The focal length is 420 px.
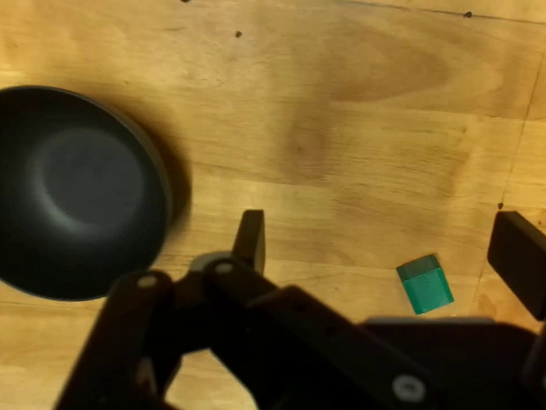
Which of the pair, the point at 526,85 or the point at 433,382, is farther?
the point at 526,85

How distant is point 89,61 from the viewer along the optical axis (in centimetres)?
36.2

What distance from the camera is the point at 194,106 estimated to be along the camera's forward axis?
36.5cm

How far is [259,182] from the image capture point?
37.9 cm

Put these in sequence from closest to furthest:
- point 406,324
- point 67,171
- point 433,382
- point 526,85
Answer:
point 433,382, point 406,324, point 526,85, point 67,171

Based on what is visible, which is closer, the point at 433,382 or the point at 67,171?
the point at 433,382

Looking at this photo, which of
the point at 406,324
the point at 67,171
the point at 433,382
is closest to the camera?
the point at 433,382

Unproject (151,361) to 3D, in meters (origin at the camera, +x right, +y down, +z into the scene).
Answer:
(-0.025, 0.032, 0.087)

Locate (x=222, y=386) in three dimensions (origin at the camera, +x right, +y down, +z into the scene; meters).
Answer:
(-0.053, 0.193, 0.448)

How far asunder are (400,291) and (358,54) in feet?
0.727

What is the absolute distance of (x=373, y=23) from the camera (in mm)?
333

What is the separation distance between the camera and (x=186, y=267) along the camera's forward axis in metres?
0.408

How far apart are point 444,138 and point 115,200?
0.299m

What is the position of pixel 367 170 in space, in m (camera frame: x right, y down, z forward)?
(0.084, -0.031, 0.367)

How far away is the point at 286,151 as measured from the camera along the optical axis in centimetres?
36.9

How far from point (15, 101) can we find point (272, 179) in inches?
8.25

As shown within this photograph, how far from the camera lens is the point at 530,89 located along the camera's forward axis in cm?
33.5

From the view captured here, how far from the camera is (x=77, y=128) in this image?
0.375m

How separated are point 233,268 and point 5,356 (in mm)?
458

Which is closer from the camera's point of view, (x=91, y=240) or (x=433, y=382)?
(x=433, y=382)

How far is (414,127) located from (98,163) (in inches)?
11.03

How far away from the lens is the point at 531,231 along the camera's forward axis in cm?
13.4
